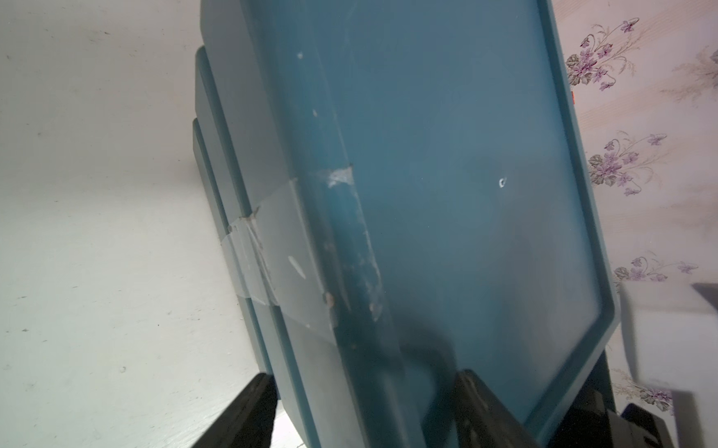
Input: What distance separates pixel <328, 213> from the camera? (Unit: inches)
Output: 2.8 in
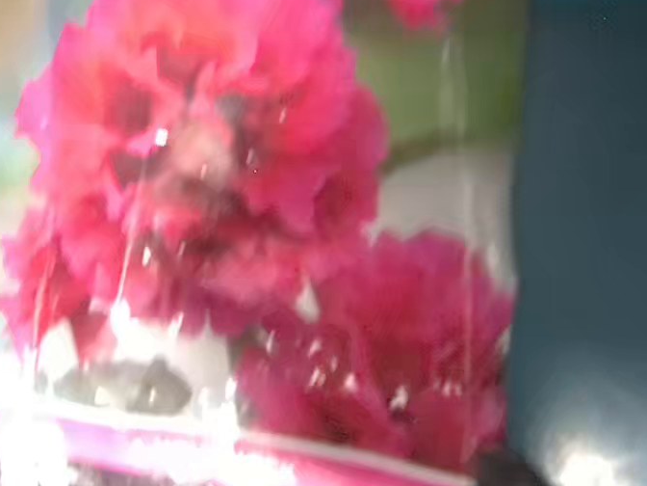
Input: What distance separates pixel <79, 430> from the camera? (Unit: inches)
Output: 5.1 in
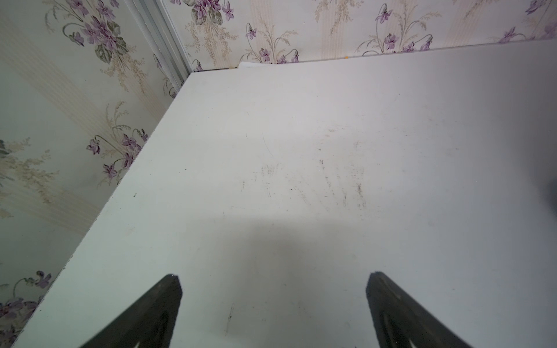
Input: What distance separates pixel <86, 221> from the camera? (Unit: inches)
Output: 10.3 in
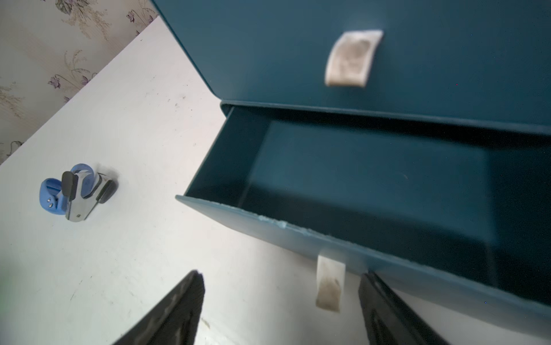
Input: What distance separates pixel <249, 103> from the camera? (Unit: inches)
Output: 5.0 in
